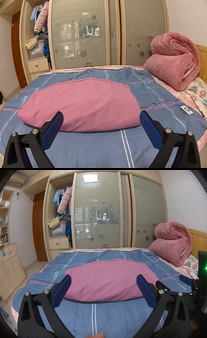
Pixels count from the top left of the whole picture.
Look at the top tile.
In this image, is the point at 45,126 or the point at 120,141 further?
the point at 120,141

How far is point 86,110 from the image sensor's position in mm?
307

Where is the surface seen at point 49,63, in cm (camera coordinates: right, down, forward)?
(-83.0, -32.1, 120.7)

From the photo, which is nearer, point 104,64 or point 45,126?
point 45,126

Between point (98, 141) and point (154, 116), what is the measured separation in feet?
0.969

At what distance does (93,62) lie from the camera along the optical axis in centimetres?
123.1

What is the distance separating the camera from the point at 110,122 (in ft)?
1.020

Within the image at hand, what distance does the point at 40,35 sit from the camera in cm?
102.8

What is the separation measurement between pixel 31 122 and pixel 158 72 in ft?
3.412

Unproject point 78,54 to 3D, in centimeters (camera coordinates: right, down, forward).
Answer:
(-33.4, -39.8, 116.0)

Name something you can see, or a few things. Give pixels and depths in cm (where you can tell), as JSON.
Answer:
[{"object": "floral pillow", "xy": [204, 97]}, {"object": "rolled pink quilt", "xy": [173, 59], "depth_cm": 63.7}, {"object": "small white remote", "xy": [186, 110]}]

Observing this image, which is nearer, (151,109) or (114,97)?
(114,97)

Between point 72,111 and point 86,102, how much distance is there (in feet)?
0.206

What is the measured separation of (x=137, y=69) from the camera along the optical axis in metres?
1.061

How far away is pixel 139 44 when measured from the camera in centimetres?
117.4

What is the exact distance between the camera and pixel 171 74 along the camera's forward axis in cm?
62.7

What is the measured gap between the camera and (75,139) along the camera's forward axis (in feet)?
0.920

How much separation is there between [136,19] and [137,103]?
1.247 metres
